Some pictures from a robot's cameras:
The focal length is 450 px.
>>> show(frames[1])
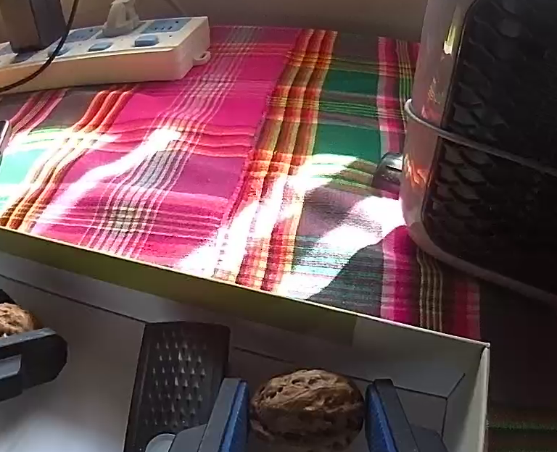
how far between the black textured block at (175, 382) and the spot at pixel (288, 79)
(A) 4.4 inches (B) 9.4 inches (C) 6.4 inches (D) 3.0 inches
(B)
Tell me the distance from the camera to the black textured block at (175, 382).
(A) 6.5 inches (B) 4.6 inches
(B)
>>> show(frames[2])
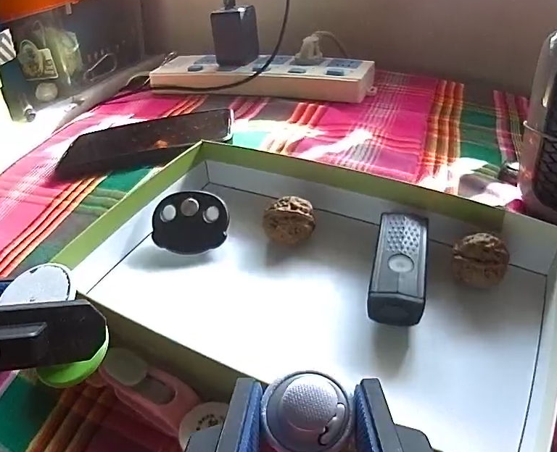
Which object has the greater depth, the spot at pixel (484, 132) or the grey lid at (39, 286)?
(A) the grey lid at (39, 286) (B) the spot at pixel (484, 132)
(B)
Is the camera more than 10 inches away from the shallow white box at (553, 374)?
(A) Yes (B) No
(B)
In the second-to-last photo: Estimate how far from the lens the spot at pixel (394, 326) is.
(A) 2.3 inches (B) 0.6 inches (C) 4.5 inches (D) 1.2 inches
(C)
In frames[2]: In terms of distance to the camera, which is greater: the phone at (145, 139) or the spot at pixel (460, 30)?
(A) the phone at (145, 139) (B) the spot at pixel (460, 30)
(B)
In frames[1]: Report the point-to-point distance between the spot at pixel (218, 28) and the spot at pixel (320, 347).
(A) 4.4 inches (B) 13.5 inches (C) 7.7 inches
(B)
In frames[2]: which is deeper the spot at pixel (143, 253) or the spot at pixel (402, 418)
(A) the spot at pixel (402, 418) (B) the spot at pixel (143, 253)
(B)
